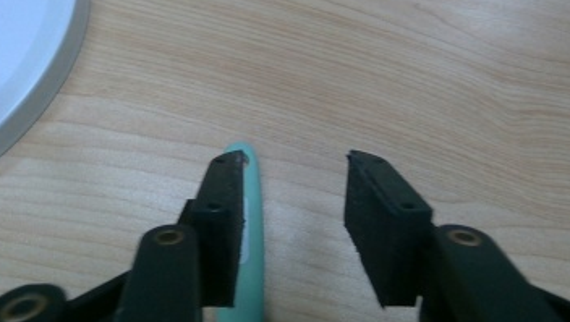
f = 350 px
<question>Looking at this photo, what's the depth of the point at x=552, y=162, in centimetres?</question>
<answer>15.4cm</answer>
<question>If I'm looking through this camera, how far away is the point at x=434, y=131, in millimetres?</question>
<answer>154mm</answer>
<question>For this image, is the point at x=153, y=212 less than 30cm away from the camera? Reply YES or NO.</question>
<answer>YES</answer>
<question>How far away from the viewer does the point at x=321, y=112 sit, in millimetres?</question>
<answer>152mm</answer>
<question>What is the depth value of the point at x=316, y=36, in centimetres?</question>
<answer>16.6cm</answer>
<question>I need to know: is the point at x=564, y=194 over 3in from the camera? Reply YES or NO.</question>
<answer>YES</answer>
